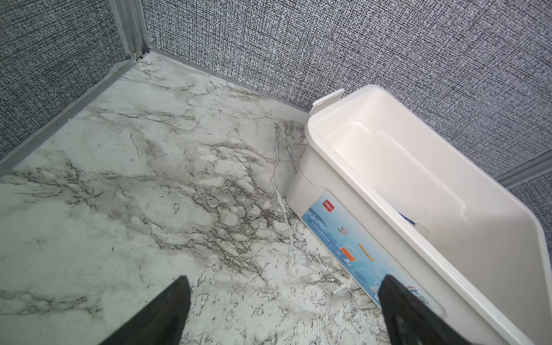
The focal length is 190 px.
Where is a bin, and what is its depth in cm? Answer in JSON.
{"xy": [389, 177], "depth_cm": 38.8}
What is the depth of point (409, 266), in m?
0.22
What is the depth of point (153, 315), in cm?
6.9
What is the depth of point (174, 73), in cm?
45.1
